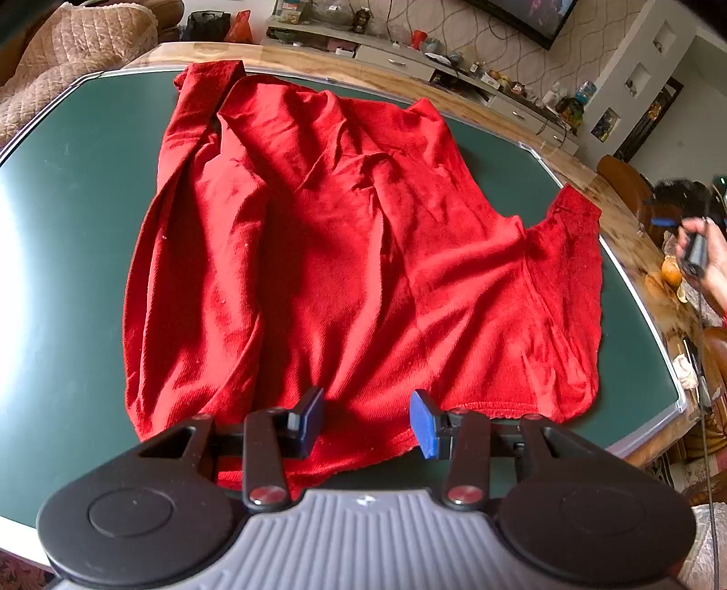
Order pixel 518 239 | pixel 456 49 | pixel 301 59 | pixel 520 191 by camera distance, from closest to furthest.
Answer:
pixel 518 239 → pixel 520 191 → pixel 301 59 → pixel 456 49

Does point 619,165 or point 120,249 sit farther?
point 619,165

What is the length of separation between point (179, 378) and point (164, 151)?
202mm

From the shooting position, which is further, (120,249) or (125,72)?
(125,72)

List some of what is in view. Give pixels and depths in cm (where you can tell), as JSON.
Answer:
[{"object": "green mat", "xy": [68, 272]}, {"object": "red long-sleeved garment", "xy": [346, 254], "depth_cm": 23.2}]

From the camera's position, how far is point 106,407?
118 mm

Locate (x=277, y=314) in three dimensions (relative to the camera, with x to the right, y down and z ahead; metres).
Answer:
(-0.050, 0.000, 0.189)

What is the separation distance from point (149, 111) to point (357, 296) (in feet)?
0.973

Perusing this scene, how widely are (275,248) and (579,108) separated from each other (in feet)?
10.150

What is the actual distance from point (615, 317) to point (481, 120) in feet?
1.611

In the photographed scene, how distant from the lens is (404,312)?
21.7 cm

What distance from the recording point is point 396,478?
0.165 metres

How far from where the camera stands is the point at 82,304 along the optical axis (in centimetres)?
13.5

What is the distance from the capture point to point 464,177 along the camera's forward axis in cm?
34.6

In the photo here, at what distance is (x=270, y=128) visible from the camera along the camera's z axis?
27.6cm

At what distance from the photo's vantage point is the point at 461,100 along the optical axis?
2.178 feet

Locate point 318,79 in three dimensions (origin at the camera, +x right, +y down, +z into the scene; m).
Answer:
(-0.077, -0.382, 0.450)

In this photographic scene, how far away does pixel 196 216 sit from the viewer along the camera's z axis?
195mm
